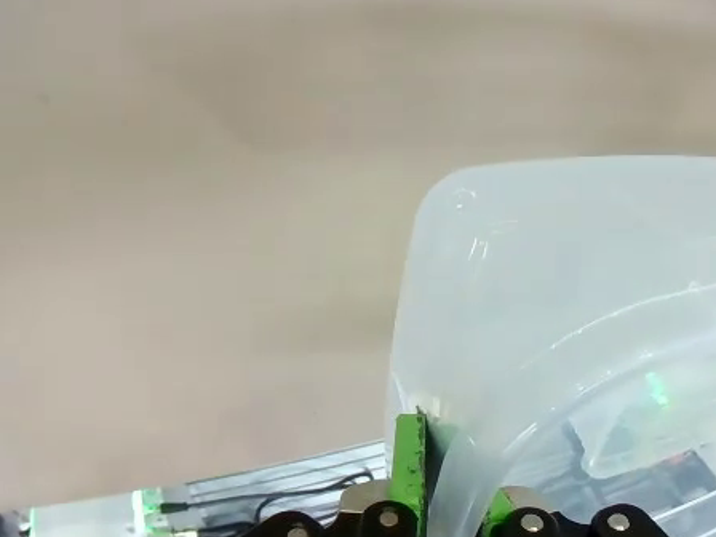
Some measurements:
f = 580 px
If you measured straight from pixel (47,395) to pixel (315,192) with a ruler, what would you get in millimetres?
242
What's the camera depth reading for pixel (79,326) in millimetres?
345
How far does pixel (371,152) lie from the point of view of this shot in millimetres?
329
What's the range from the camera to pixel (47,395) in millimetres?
369
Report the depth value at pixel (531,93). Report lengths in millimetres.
330
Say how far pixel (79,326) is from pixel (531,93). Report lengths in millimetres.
319
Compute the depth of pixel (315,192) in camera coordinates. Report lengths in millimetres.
335
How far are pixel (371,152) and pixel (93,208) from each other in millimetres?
162
